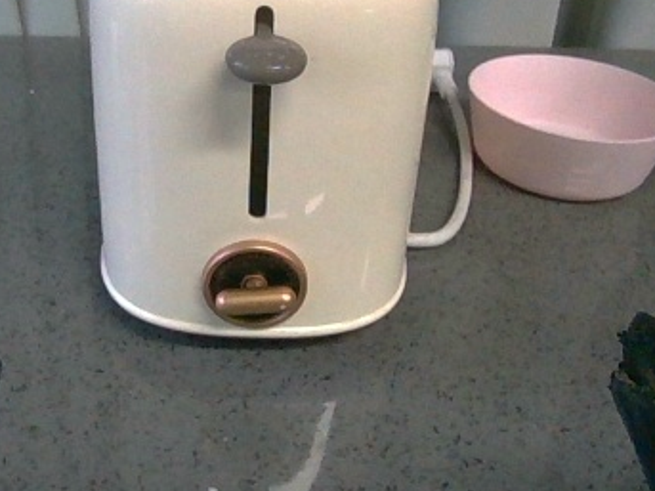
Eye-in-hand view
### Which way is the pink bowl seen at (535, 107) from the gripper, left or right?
right

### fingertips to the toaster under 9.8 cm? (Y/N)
N

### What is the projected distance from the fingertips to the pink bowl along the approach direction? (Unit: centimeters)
36.5

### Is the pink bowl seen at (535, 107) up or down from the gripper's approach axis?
down

